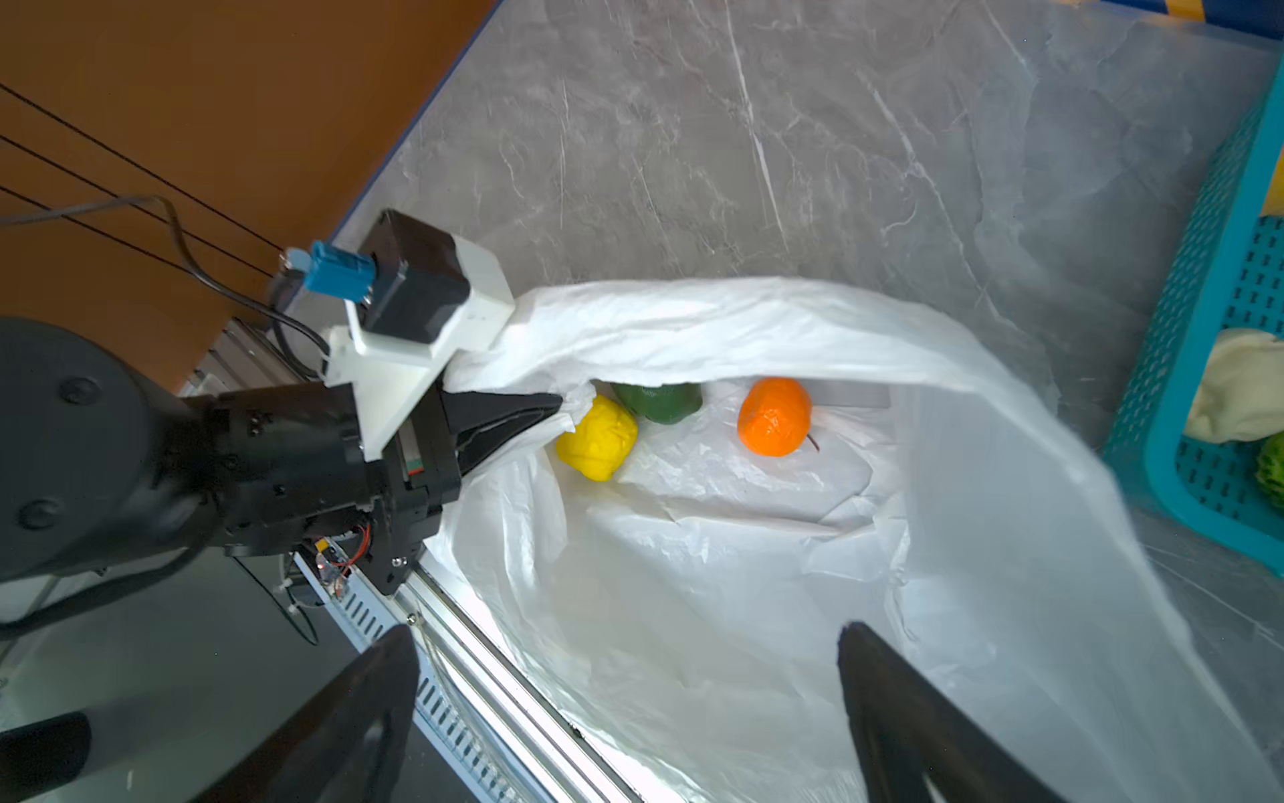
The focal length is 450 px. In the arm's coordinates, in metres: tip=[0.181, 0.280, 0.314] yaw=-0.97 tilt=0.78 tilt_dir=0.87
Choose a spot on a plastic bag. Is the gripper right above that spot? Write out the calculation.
Plastic bag: pixel (695, 557)
Going straight down, the gripper lands at: (721, 565)
Gap right in the picture ≈ -0.021 m
Gap up in the picture ≈ 0.006 m
Picture right, in the arm's axes = (cos(yaw), sin(yaw)) = (cos(-0.97), sin(-0.97)) = (0.565, -0.825)
Picture up, in the arm's axes = (-sin(yaw), cos(yaw)) = (0.825, 0.565)
Move = gap right · picture right + gap up · picture up = -0.021 · (0.565, -0.825) + 0.006 · (0.825, 0.565) = (-0.007, 0.021) m
Goal = tip + move = (0.181, 0.280) + (-0.007, 0.021) = (0.174, 0.301) m
Distance to move = √((-0.007)² + 0.021²) = 0.022 m
Lined up (within 0.02 m)? 0.022 ≥ 0.02, so no
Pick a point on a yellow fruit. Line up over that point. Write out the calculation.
Yellow fruit: pixel (597, 437)
Going straight down, the gripper lands at: (721, 565)
Gap right in the picture ≈ -0.095 m
Gap up in the picture ≈ 0.095 m
Picture right, in the arm's axes = (cos(yaw), sin(yaw)) = (cos(-0.97), sin(-0.97)) = (0.565, -0.825)
Picture up, in the arm's axes = (-sin(yaw), cos(yaw)) = (0.825, 0.565)
Move = gap right · picture right + gap up · picture up = -0.095 · (0.565, -0.825) + 0.095 · (0.825, 0.565) = (0.025, 0.132) m
Goal = tip + move = (0.181, 0.280) + (0.025, 0.132) = (0.206, 0.412) m
Distance to move = √(0.025² + 0.132²) = 0.134 m
Lined up before the move (within 0.02 m)? 0.134 ≥ 0.02, so no
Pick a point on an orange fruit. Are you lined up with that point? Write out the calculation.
Orange fruit: pixel (774, 416)
Going straight down, the gripper lands at: (721, 565)
Gap right in the picture ≈ 0.048 m
Gap up in the picture ≈ 0.108 m
Picture right, in the arm's axes = (cos(yaw), sin(yaw)) = (cos(-0.97), sin(-0.97)) = (0.565, -0.825)
Picture up, in the arm's axes = (-sin(yaw), cos(yaw)) = (0.825, 0.565)
Move = gap right · picture right + gap up · picture up = 0.048 · (0.565, -0.825) + 0.108 · (0.825, 0.565) = (0.116, 0.021) m
Goal = tip + move = (0.181, 0.280) + (0.116, 0.021) = (0.297, 0.301) m
Distance to move = √(0.116² + 0.021²) = 0.118 m
Lined up (within 0.02 m)? 0.118 ≥ 0.02, so no
